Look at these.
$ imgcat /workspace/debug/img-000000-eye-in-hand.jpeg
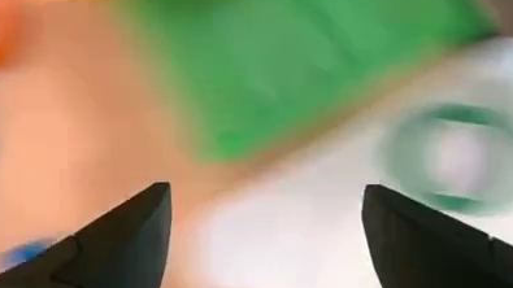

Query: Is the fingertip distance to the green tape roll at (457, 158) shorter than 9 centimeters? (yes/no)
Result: no
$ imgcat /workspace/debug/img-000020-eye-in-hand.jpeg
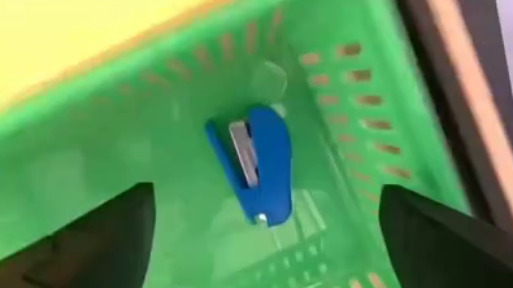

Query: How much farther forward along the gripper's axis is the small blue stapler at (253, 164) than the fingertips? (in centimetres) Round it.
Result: 3
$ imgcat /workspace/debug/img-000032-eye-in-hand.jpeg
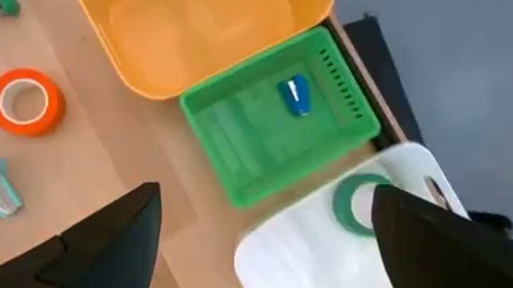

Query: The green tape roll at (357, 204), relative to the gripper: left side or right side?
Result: right
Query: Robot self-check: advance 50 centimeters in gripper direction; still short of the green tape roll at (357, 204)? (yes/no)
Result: no
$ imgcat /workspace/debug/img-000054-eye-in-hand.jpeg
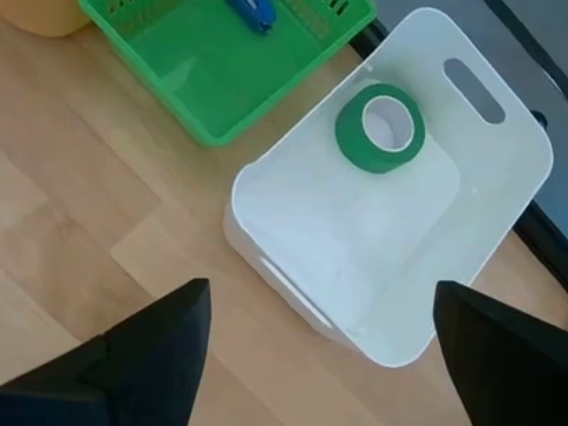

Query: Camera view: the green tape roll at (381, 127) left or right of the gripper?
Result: right
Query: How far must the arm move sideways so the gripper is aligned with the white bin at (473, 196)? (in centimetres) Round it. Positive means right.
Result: +13
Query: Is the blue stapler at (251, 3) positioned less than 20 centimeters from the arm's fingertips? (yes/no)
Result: no
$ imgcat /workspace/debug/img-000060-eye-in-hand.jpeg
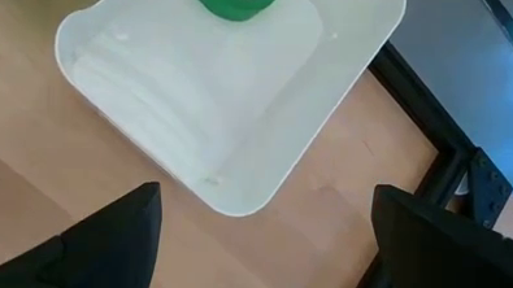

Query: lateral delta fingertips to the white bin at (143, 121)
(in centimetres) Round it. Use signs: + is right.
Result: -7
